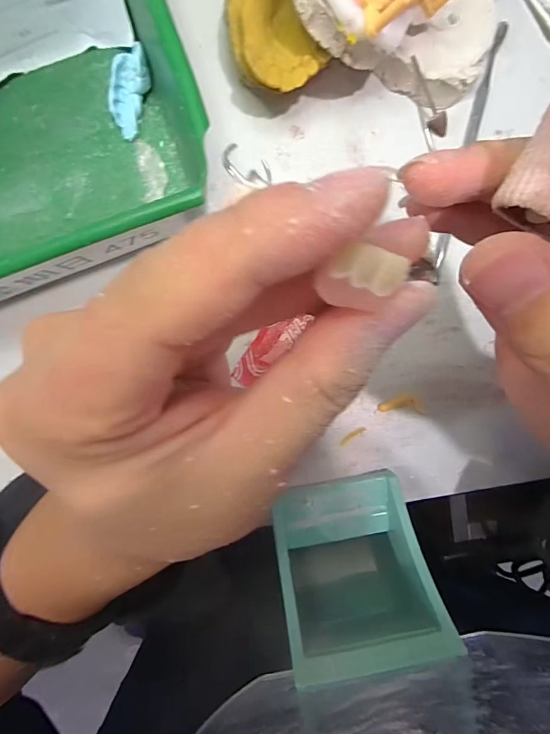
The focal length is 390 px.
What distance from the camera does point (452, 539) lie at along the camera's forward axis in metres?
0.36

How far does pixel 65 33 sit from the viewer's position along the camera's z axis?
210 millimetres

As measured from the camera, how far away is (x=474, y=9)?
0.715ft

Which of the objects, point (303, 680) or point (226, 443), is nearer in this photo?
point (226, 443)

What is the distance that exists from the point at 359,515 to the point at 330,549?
0.09 metres

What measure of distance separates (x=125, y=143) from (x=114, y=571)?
21.3 cm

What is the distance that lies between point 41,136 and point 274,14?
140 mm

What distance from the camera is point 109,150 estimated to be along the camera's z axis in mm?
217

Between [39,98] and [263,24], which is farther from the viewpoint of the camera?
[39,98]

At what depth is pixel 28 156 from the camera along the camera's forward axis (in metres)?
0.22

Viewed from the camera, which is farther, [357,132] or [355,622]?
[355,622]

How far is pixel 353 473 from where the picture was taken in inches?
9.23

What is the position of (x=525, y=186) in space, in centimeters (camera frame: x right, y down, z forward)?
(5.6, -4.1, 8.8)

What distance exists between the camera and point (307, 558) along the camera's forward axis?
0.30 m

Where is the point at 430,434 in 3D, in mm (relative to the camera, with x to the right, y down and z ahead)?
(95, 42, 240)

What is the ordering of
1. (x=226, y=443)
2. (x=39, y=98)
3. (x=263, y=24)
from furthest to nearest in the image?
1. (x=39, y=98)
2. (x=263, y=24)
3. (x=226, y=443)

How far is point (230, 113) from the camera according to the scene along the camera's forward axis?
224 millimetres

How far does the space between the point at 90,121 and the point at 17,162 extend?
0.152 ft

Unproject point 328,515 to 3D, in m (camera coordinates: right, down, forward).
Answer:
(0.032, 0.087, 0.228)

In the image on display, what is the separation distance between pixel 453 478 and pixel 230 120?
252 mm

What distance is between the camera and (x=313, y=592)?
290mm

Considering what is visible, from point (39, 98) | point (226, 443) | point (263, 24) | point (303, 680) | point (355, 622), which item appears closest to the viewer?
point (226, 443)

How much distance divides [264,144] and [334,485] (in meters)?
0.20
